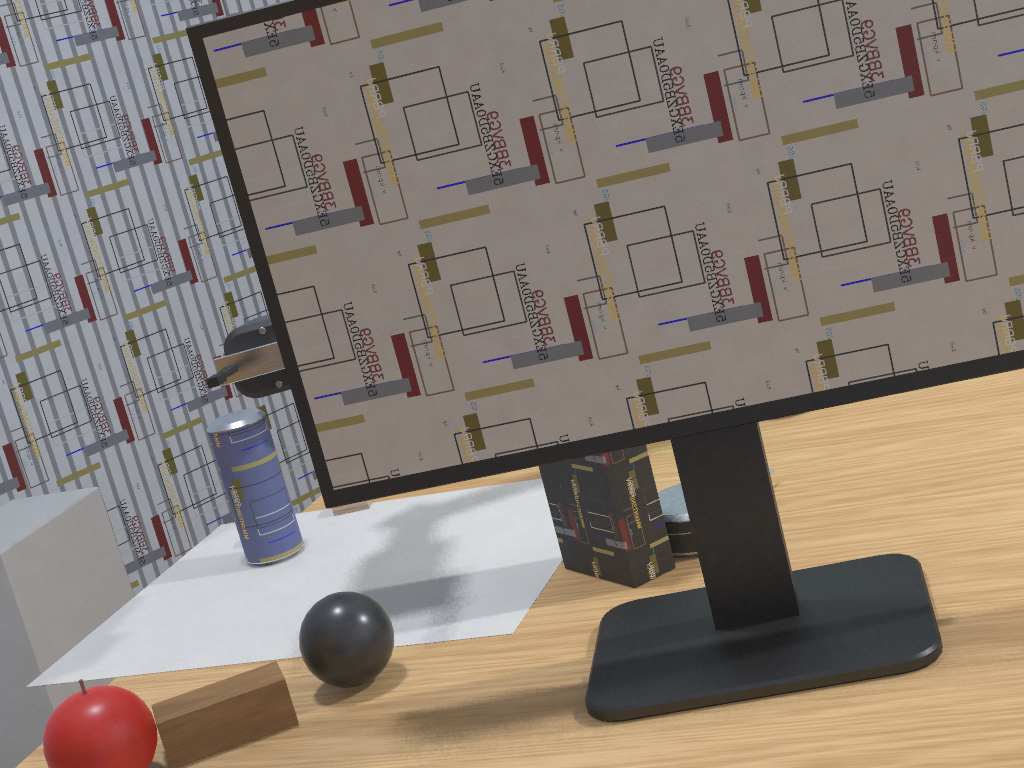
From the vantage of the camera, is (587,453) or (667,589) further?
(667,589)

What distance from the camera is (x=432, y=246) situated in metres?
1.04

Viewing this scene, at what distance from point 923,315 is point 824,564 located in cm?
24.1

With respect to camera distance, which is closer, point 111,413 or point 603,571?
point 603,571

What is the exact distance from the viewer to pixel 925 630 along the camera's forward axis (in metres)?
1.01

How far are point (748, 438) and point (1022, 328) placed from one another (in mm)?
178

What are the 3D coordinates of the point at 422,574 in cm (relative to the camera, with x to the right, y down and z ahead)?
(-7.3, 15.5, 136.9)

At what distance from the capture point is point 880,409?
58.60 inches

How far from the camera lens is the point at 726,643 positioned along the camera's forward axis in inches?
42.01

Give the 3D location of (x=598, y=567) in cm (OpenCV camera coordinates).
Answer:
(6.5, 13.7, 125.5)

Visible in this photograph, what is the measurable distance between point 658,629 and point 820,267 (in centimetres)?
27.1

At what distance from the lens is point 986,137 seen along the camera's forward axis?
975mm

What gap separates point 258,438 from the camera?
1.47 meters

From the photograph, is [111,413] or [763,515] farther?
[111,413]

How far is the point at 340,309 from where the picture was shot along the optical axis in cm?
105.5

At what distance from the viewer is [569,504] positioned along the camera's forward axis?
125.9cm

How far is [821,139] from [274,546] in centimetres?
69.7
